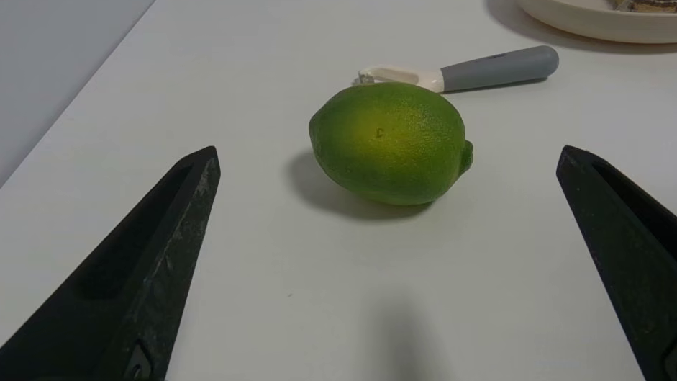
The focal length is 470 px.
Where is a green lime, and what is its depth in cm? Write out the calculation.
Location: (387, 129)
Edge pixels: (312, 144), (470, 144)
Apparent size = 470 - 312 = 158 px
True size: about 8.0 cm
Distance = focal length * true size / apparent size = 470 * 8.0 / 158 = 23.8 cm
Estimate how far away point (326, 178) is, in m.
0.282
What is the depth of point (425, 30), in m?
0.423
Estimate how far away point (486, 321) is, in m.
0.200
